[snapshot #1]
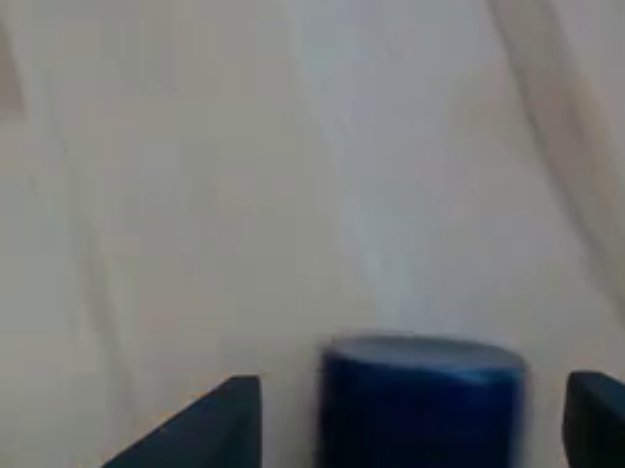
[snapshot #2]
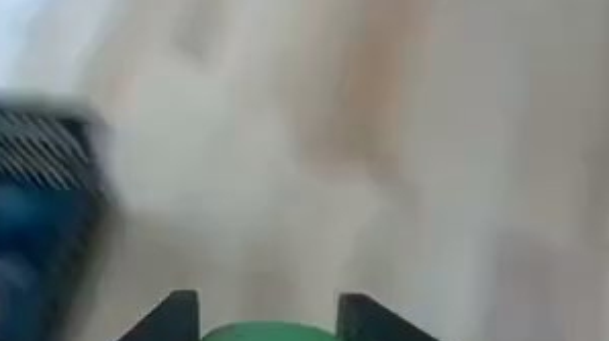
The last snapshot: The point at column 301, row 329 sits 98mm from the camera.
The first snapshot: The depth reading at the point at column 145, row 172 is 141mm.
